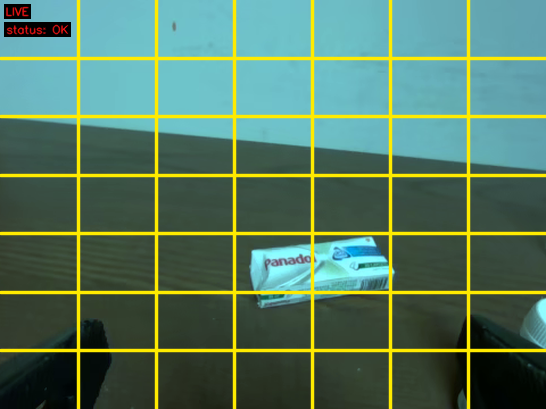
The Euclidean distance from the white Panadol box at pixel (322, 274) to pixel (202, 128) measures 382 mm.
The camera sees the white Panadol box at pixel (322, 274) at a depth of 317 mm.
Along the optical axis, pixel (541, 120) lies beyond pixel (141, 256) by 185 mm.
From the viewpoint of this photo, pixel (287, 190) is 490 mm away.
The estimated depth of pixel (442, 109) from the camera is 555 mm.
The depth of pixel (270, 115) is 587 mm.
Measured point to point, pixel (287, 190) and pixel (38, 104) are 457 mm apart.
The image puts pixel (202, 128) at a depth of 611 mm.
